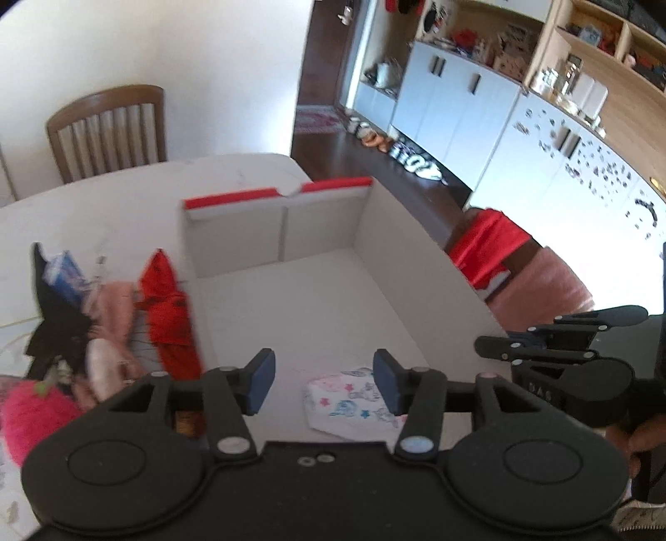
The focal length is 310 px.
Prompt: Guess how far the spot seen at (354, 399) is from the lens. (Unit: millimetres)
Response: Roughly 273 millimetres.

Prompt: Between pixel (328, 87) and pixel (71, 232), which is at greater depth?
Response: Pixel (328, 87).

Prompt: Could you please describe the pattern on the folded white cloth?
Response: It has a small, colourful print that includes pink and blue stars.

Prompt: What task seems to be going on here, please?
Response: Someone seems to be using hand-held grippers to put cloth items from the table into an open box.

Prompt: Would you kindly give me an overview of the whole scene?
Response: A black gripper is held over a pale table with a large open white box on it, and a pile of mixed items, including red, pink and black ones, lies to the left. Another black gripper is visible on the right, with part of a hand near it. Behind the table are a wooden chair, white cabinets with shelves, and a row of shoes near a dark door.

